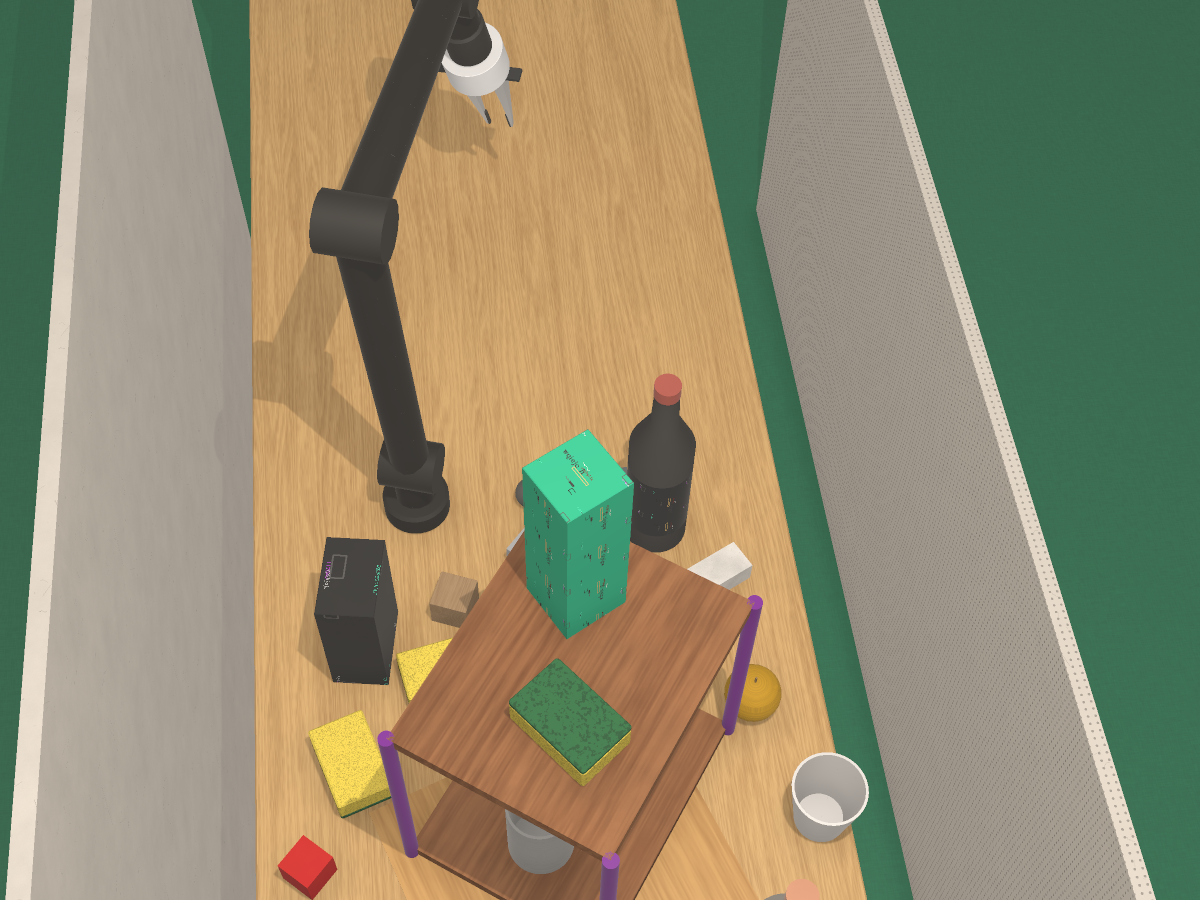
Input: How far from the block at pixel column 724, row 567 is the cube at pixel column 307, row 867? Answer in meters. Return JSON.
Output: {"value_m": 0.59}
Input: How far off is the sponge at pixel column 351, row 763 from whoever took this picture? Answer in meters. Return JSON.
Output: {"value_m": 1.78}
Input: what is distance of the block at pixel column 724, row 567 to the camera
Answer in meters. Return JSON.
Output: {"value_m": 1.93}
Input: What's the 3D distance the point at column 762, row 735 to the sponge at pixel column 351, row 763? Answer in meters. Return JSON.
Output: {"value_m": 0.46}
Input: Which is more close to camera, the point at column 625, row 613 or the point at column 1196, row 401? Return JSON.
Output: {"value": "point at column 625, row 613"}
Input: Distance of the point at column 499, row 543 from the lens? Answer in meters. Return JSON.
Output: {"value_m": 1.97}
